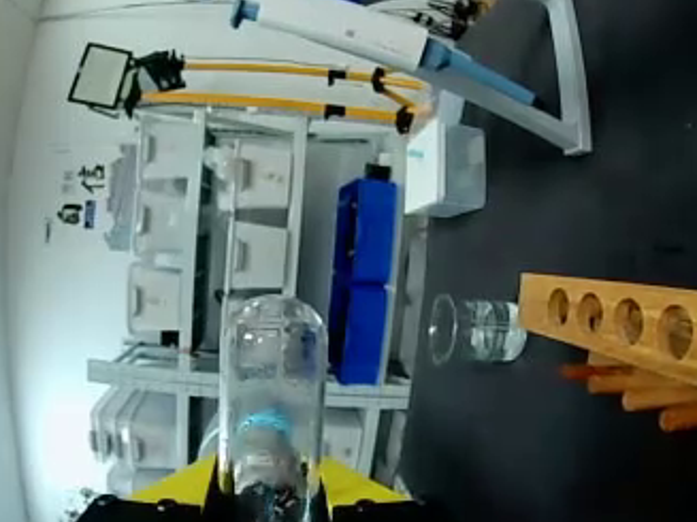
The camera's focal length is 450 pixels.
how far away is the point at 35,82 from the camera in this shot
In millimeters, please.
2096 millimeters.
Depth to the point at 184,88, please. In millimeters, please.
It's 1998 millimeters away.
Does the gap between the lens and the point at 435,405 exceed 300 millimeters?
yes
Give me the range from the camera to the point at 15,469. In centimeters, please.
The point at 15,469 sits about 212.7 centimeters away.
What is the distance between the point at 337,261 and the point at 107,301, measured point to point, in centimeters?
That's roughly 128.0 centimeters.
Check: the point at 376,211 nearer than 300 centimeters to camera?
yes
